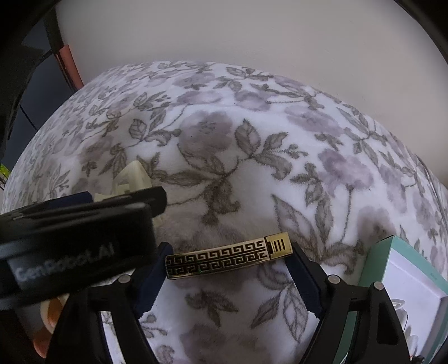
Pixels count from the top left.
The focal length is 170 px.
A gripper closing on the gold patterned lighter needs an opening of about 0.015 meters.
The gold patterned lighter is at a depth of 0.097 meters.
